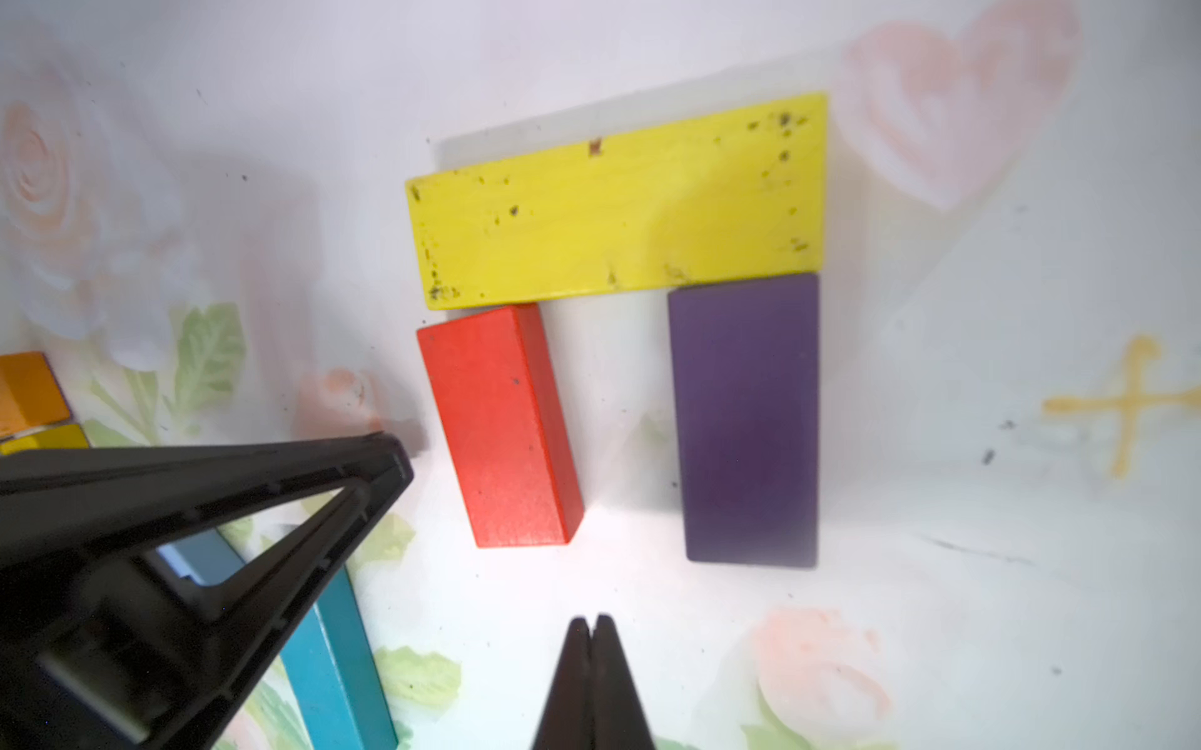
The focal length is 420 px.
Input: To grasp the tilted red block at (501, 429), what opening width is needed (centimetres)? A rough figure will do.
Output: I'd estimate 3cm.
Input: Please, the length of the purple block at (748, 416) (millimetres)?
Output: Roughly 59mm at its longest.
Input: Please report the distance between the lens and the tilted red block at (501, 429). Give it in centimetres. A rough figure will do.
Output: The tilted red block at (501, 429) sits about 11cm away.
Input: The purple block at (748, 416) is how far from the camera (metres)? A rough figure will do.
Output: Close to 0.09m.
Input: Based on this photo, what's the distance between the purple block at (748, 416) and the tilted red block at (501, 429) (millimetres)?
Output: That's roughly 58mm.
